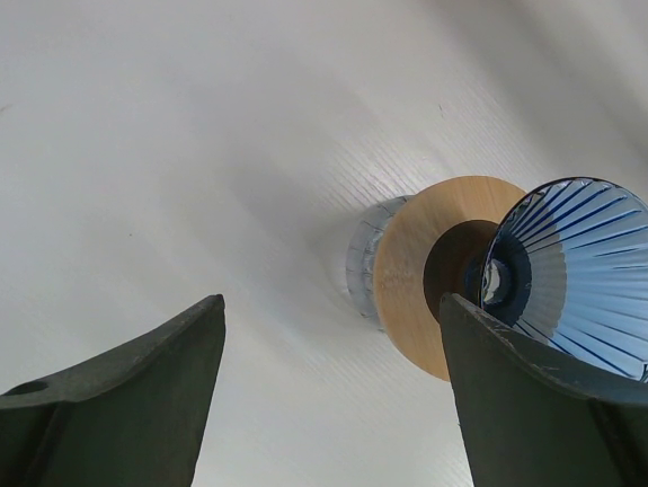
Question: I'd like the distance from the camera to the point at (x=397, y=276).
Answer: ~241 mm

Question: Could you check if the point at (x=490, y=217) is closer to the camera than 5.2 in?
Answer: no

